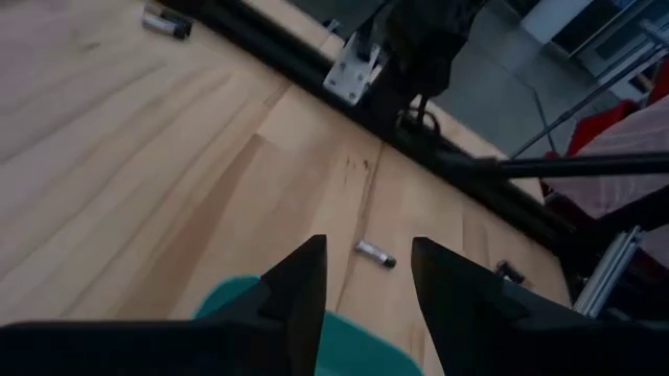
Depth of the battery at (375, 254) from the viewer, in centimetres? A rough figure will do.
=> 33 cm.
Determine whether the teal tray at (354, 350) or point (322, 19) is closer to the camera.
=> The teal tray at (354, 350).
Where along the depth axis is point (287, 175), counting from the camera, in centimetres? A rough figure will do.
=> 34 cm.
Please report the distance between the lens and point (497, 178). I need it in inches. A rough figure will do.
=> 18 in.
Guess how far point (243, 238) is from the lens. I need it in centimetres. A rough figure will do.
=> 27 cm.
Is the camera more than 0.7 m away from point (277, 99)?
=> No.
